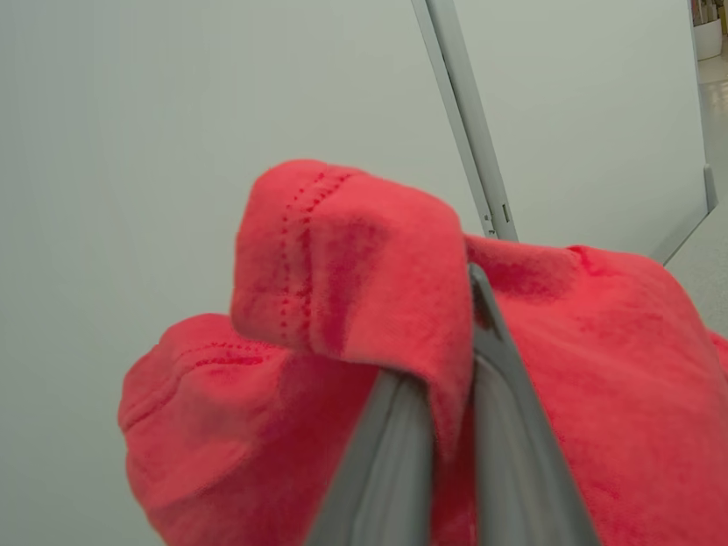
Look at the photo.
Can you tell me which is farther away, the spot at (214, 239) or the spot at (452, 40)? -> spot at (452, 40)
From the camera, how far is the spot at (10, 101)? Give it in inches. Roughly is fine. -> 16
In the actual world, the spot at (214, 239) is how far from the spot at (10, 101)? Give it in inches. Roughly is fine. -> 8
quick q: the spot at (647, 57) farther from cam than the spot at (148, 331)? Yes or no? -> yes
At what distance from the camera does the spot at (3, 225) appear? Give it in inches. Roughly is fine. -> 17
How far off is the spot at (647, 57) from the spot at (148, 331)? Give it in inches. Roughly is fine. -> 47
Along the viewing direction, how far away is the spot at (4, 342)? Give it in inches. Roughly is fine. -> 17
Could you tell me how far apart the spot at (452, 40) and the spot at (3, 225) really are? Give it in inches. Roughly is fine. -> 24
